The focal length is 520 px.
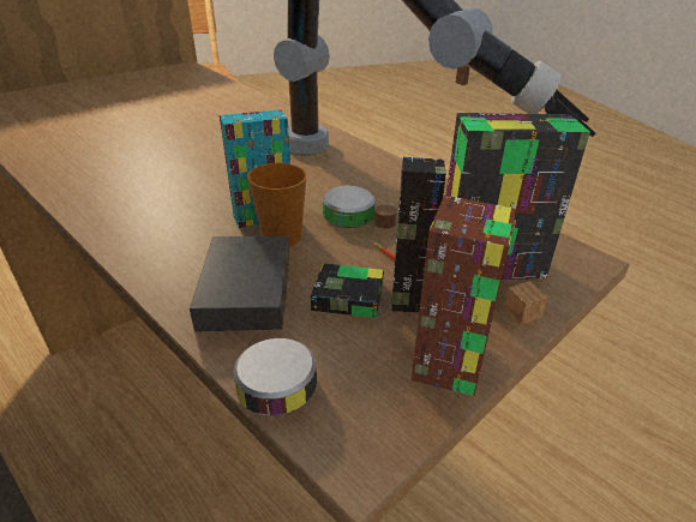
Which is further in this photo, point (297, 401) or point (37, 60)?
point (37, 60)

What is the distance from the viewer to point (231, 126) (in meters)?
0.745

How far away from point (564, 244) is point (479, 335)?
0.384 meters

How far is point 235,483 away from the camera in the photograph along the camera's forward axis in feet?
4.300

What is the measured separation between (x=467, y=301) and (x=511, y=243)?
9.37 inches

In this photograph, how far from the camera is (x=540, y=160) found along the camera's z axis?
62.7 centimetres

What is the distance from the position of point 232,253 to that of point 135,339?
3.765 ft

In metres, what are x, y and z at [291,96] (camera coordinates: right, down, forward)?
(-0.107, -0.313, 1.020)

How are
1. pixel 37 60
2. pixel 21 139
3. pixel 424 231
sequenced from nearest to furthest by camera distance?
1. pixel 424 231
2. pixel 21 139
3. pixel 37 60

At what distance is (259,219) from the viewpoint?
0.778m

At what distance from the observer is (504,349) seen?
0.624 meters

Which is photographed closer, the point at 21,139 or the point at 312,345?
the point at 312,345

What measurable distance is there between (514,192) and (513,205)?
2.0 cm

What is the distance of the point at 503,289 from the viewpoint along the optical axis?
0.719 metres

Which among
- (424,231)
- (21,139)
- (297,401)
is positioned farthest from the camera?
(21,139)

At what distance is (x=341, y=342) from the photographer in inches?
25.03

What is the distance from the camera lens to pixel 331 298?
664 mm

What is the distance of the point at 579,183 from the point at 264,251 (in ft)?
7.779

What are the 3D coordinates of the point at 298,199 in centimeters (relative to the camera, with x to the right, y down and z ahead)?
(-6.9, -8.7, 75.4)

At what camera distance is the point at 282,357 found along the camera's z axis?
22.43 inches

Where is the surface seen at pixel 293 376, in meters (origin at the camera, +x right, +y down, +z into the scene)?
(-0.056, 0.119, 0.548)

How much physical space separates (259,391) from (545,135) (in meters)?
0.436
